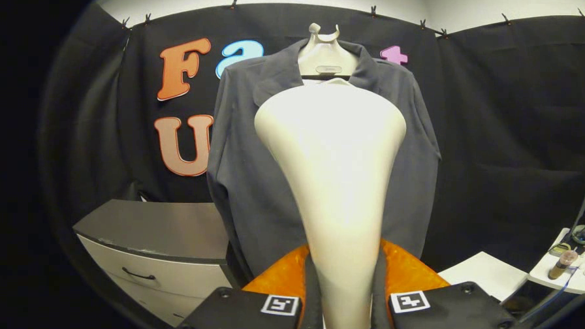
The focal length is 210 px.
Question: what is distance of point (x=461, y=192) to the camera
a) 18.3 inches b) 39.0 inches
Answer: b) 39.0 inches

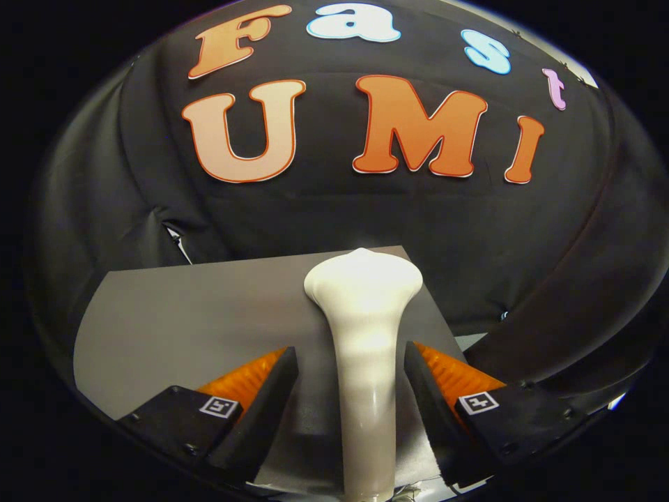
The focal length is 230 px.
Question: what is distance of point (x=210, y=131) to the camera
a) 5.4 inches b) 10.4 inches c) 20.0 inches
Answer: c) 20.0 inches

